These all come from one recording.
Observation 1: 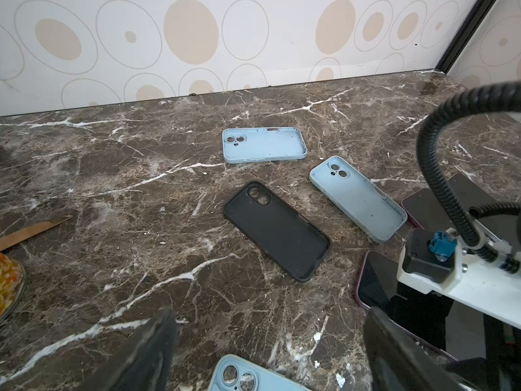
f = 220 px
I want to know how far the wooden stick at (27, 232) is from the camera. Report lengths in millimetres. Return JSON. {"answer_mm": 287}
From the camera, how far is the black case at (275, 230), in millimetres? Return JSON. {"answer_mm": 303}
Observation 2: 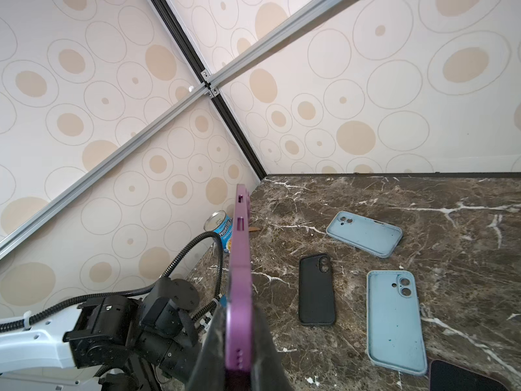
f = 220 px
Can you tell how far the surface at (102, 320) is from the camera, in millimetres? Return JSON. {"answer_mm": 287}
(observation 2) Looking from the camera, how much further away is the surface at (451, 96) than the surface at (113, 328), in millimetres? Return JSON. {"answer_mm": 185}
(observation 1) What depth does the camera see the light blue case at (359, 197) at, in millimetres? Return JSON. {"answer_mm": 343}
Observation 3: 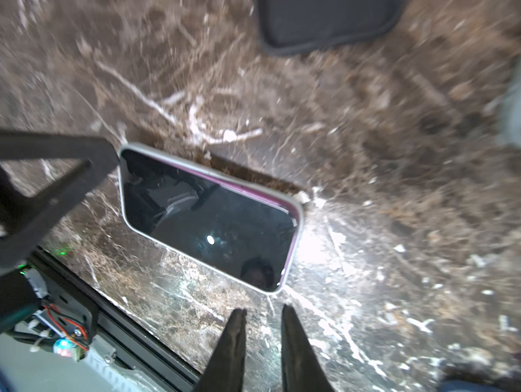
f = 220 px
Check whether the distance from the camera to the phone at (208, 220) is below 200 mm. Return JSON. {"answer": true}
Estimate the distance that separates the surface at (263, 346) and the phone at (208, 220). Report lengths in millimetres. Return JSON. {"answer_mm": 119}
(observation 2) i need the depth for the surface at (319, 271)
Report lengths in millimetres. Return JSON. {"answer_mm": 511}
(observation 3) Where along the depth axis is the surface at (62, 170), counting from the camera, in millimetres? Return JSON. {"answer_mm": 222}
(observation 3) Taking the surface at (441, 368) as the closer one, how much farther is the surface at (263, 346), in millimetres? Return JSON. {"answer_mm": 48}
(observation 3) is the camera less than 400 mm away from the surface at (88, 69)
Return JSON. {"answer": true}
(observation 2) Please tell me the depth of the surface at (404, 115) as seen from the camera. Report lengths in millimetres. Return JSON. {"answer_mm": 539}
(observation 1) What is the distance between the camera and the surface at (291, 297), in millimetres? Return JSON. {"answer_mm": 257}
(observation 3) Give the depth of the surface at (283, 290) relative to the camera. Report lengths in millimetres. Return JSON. {"answer_mm": 172}
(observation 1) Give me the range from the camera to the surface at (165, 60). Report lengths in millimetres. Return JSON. {"answer_mm": 460}
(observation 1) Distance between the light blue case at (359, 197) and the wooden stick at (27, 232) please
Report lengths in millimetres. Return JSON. {"answer_mm": 454}
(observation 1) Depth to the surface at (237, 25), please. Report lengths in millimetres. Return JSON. {"answer_mm": 457}
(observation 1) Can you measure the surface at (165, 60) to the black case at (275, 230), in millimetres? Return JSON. {"answer_mm": 406}
